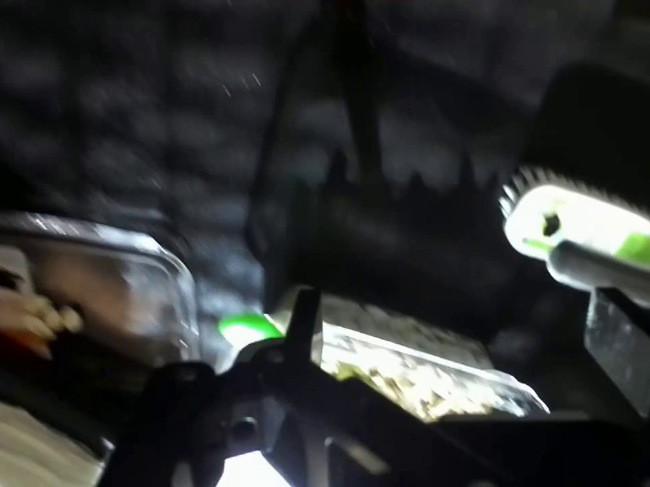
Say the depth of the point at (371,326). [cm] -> 29.8 cm
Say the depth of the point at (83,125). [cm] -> 27.7 cm
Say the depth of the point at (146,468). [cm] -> 8.4 cm
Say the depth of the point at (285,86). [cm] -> 25.2 cm
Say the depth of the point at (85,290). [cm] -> 33.9 cm
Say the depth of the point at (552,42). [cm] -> 22.6 cm
